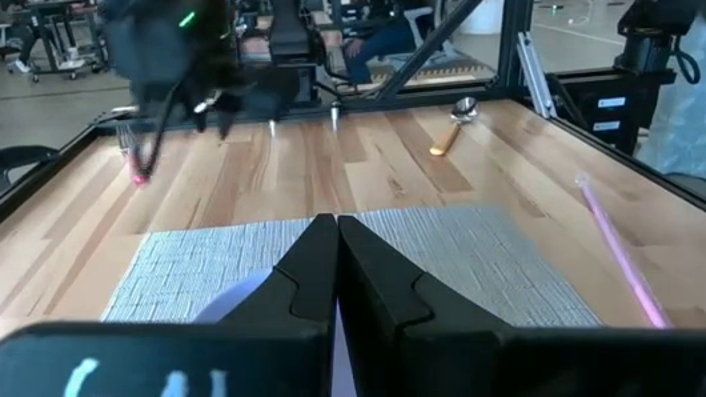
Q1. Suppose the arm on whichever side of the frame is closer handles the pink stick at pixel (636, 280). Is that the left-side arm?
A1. no

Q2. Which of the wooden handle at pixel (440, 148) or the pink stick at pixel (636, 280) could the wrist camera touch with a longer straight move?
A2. the wooden handle

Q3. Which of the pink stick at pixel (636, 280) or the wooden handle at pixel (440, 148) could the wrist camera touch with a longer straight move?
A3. the wooden handle

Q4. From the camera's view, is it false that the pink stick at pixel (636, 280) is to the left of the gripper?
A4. yes

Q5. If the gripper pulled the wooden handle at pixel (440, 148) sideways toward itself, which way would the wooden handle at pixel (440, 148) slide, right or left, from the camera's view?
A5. left

